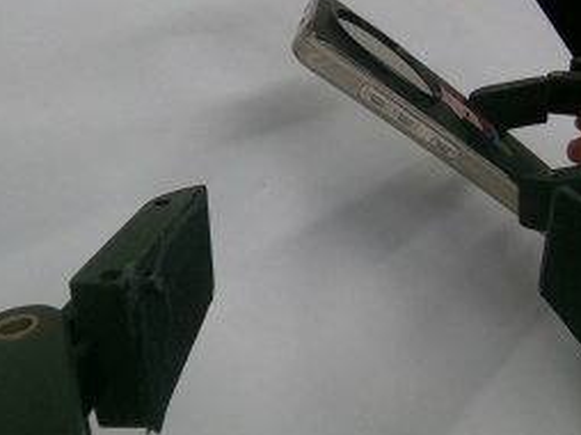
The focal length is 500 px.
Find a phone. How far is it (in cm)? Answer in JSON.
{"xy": [348, 53], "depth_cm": 16.7}
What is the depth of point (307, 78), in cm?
27.6
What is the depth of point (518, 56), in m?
0.42
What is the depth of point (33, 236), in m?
0.17
